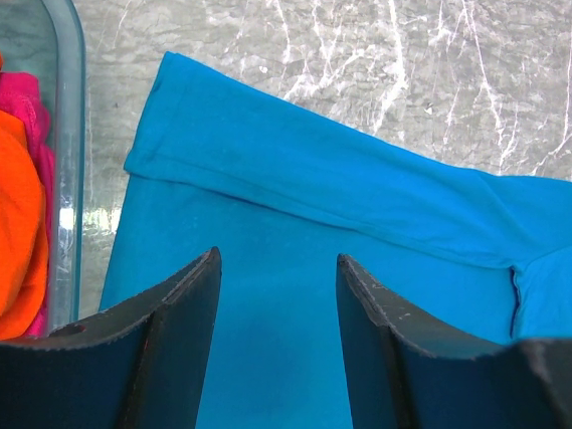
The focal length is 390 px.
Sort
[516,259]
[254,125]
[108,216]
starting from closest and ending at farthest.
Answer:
[108,216] → [254,125] → [516,259]

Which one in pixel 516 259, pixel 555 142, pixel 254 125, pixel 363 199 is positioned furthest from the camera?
pixel 555 142

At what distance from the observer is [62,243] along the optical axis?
230 millimetres

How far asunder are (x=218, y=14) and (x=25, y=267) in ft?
0.835

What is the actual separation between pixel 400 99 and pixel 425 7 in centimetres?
11.7

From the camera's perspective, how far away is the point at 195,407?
0.117 m

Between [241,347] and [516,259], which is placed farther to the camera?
[516,259]

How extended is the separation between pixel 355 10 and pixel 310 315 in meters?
0.299

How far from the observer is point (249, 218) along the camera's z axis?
32.8 cm

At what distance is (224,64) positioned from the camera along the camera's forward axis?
33.9 cm

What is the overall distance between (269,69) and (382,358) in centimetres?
32.0

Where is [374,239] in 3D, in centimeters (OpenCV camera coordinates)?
(8.2, 2.3, 36.2)

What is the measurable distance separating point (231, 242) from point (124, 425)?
25.1cm

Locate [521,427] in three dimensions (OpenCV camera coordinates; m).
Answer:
(0.022, 0.020, 0.035)

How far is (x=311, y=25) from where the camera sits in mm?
371

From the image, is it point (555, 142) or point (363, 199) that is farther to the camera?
point (555, 142)

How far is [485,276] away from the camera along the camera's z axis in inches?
15.63

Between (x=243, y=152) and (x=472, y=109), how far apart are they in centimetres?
26.4

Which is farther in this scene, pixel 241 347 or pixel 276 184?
pixel 276 184

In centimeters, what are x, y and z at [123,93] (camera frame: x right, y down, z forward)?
(-12.8, -9.5, 30.9)

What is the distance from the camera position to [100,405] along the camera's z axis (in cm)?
6.1

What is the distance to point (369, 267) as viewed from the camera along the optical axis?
357 mm

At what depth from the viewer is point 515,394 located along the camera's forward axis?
3.6 centimetres
